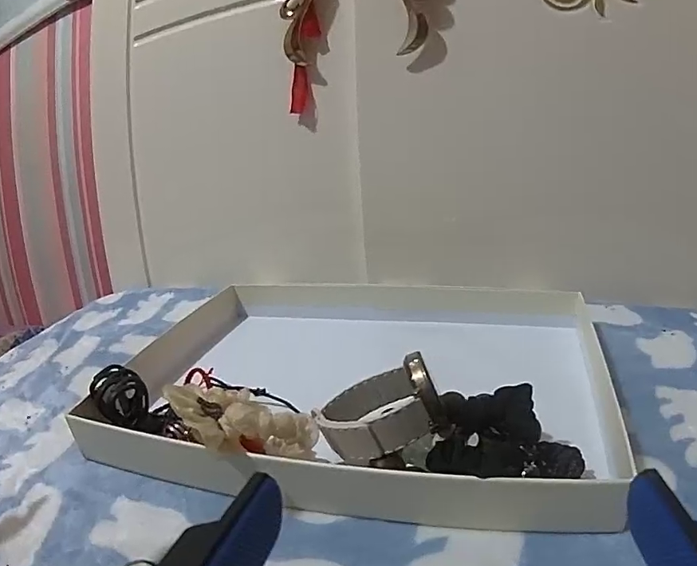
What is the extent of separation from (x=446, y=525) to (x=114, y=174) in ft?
2.015

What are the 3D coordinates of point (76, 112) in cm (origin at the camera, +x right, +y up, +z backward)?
(-89.6, 55.4, -133.5)

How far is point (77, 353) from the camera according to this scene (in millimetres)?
446

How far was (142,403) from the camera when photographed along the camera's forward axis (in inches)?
11.33

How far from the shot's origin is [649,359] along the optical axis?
326 mm

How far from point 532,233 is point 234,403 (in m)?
0.354

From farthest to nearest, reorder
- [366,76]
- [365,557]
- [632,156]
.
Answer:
1. [366,76]
2. [632,156]
3. [365,557]

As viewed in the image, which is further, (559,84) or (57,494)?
(559,84)

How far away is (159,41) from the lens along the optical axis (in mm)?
542

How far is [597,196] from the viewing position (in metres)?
0.437

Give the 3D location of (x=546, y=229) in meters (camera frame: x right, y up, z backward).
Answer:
(0.196, 0.057, -0.462)

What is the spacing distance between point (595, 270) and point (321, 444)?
1.122 ft

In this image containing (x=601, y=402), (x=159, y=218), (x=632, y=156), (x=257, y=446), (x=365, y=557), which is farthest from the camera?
(x=159, y=218)

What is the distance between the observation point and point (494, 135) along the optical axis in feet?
1.482

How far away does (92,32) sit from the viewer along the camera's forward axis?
0.571 m

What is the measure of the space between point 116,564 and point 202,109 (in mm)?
493

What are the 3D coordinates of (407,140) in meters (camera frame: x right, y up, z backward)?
(0.056, 0.144, -0.479)

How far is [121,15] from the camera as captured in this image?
1.798 feet

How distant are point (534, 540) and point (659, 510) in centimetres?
13.4

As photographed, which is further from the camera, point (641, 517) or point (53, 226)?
point (53, 226)

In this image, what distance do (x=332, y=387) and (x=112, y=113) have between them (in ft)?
1.670

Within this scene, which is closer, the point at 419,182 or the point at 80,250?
the point at 419,182

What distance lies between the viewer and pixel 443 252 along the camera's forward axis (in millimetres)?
501
